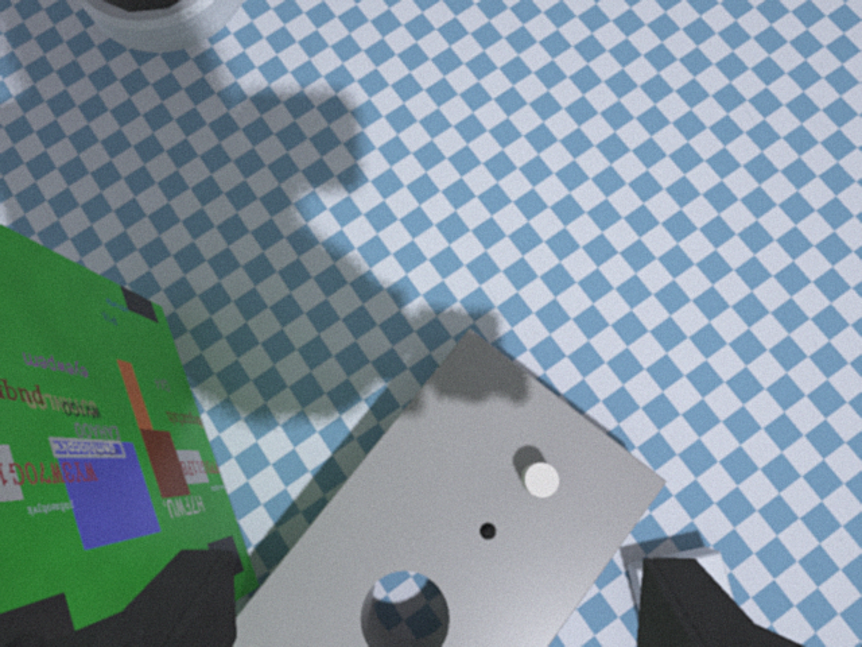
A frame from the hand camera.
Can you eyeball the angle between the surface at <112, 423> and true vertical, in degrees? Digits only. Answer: 0
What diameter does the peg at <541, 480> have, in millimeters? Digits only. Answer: 12
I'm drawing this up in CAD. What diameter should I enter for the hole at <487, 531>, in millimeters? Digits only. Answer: 6
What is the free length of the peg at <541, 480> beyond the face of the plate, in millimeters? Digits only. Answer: 14
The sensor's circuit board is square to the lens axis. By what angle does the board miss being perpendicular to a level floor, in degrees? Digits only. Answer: 78
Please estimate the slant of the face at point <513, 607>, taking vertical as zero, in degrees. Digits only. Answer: 90
